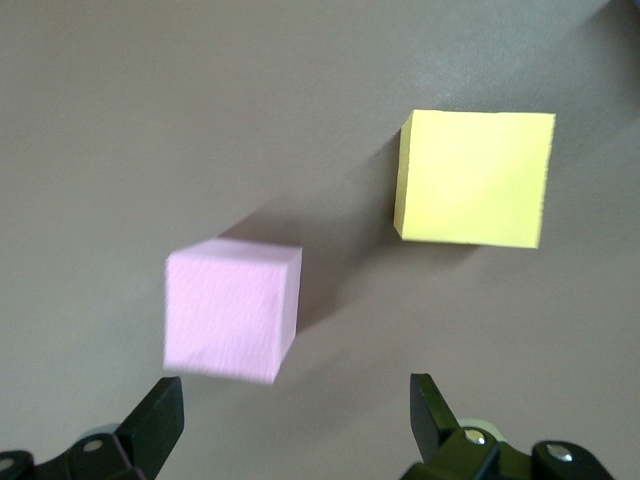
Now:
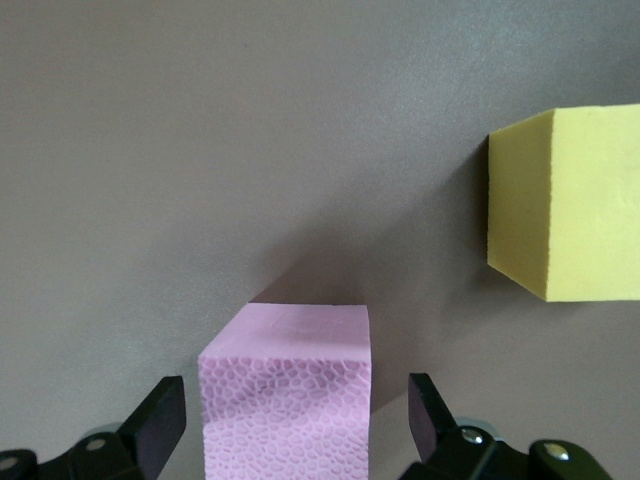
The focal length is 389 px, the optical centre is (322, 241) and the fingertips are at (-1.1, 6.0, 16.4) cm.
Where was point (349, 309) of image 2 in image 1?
[288, 248]
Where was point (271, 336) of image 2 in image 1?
[223, 252]
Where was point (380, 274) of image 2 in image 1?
[315, 224]
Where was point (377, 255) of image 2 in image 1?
[316, 208]
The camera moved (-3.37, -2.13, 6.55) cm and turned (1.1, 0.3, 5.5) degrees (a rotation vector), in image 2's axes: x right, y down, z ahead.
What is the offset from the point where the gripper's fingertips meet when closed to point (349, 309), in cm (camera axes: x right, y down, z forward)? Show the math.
In image 1: (288, 248)
Lens distortion: small
With the camera's turn undone = (288, 248) rotated by (-1.1, -0.3, -5.5) degrees = (287, 259)
Parallax in x = 287 - 349 = -62 px
Pixels from centre = 287 - 322 = -35 px
Depth = (focal length · move right - pixels from centre · move ahead) / parallax = (389 · (-3.37) - (-35) · 6.55) / (-62) = (-1310.93 - (-229.25)) / (-62) = -1081.68 / (-62) = 17.4 cm
Right of the camera = (x - centre x) · depth / focal length = (349 - 322) · 17.4 / 389 = 1.2 cm
Down from the camera = (y - centre y) · depth / focal length = (309 - 241) · 17.4 / 389 = 3.0 cm
Offset = (right, down, depth) - fingertips = (1.2, 3.0, 17.4) - (-1.1, 6.0, 16.4) = (2.3, -3.0, 1.0) cm
Between the fingers? no
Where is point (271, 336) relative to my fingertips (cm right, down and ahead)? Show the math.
In image 1: (223, 252)
Lens distortion: small
With the camera's turn undone = (223, 252) rotated by (-1.1, -0.3, -5.5) degrees = (223, 269)
Parallax in y = 269 - 336 = -67 px
Pixels from centre = 269 - 241 = 28 px
Depth = (focal length · move down - pixels from centre · move ahead) / parallax = (389 · (-2.13) - 28 · 6.55) / (-67) = (-828.57 - 183.4) / (-67) = -1011.97 / (-67) = 15.1 cm
Right of the camera = (x - centre x) · depth / focal length = (271 - 322) · 15.1 / 389 = -2.0 cm
Down from the camera = (y - centre y) · depth / focal length = (336 - 241) · 15.1 / 389 = 3.7 cm
Offset = (right, down, depth) - fingertips = (-2.0, 3.7, 15.1) - (-1.1, 6.0, 16.4) = (-0.9, -2.3, -1.3) cm
Between the fingers? no
